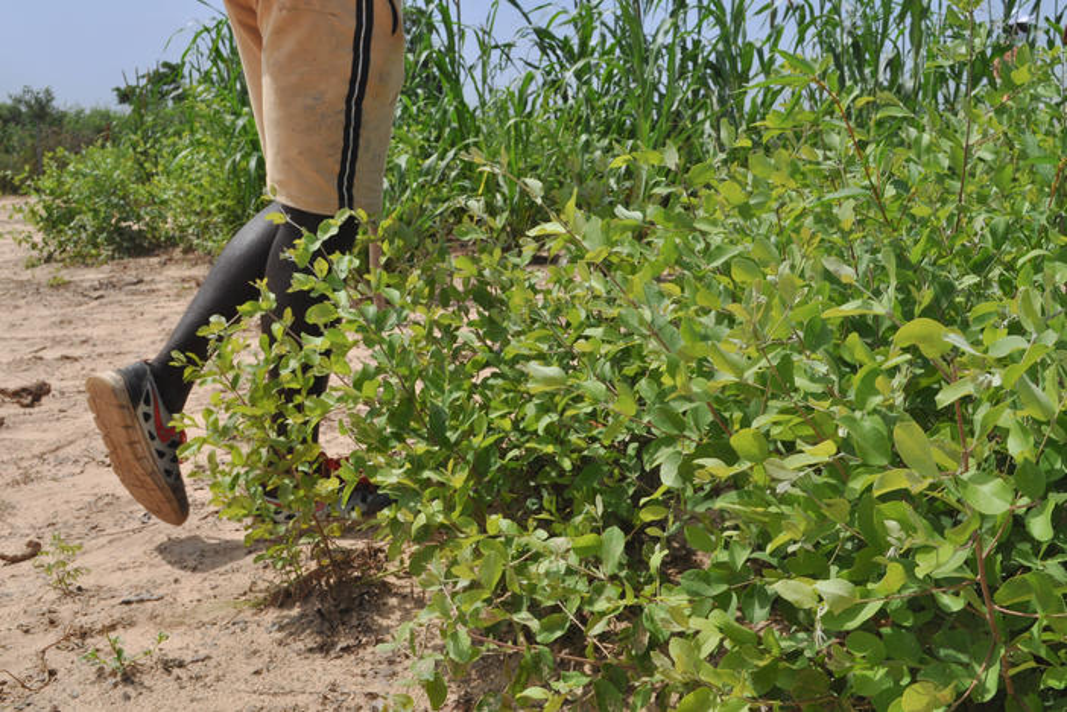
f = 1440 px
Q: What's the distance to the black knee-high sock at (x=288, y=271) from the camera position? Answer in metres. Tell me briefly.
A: In this image, the depth of the black knee-high sock at (x=288, y=271) is roughly 2.33 metres.
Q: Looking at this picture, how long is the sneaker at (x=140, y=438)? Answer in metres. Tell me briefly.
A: At its longest, the sneaker at (x=140, y=438) measures roughly 0.27 metres.
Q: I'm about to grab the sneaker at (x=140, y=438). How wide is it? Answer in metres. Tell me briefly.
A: Side to side, the width of the sneaker at (x=140, y=438) is about 0.11 metres.
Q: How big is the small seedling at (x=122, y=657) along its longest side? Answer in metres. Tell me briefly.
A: A ruler laid along the small seedling at (x=122, y=657) would read about 0.13 metres.
